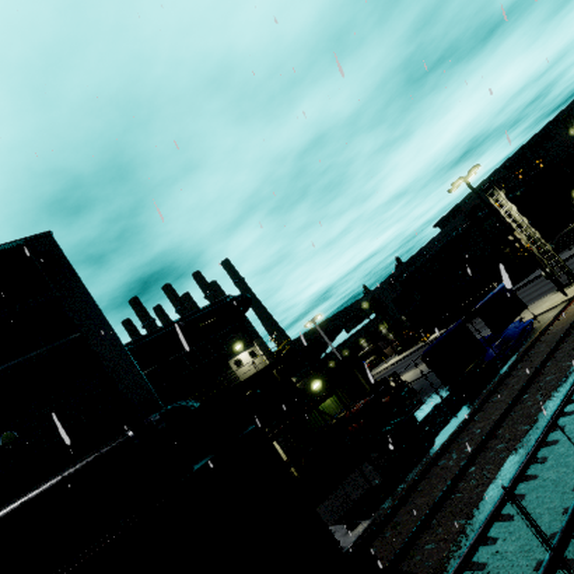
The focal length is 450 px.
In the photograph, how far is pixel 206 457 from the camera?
988 centimetres

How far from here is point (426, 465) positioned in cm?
1681

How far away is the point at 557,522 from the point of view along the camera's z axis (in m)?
8.81

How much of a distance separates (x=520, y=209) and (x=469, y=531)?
207 feet

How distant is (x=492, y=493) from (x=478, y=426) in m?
5.61

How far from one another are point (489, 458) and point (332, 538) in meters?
6.49

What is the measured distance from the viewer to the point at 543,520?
916 cm

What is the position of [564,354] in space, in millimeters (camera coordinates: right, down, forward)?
(11045, 2833, 18401)

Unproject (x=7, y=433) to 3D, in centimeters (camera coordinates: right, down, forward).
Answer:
(-805, 426, 1217)

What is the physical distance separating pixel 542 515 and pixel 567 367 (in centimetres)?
941

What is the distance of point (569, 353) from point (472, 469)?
781cm

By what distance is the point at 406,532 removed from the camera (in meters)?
12.5

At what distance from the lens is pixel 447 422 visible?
2031 cm

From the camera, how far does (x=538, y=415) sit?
14729mm

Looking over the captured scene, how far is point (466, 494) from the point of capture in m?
12.4

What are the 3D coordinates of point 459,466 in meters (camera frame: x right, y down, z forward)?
(5.58, 5.92, 14.47)

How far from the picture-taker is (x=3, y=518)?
10092 mm

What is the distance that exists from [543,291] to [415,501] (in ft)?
99.6
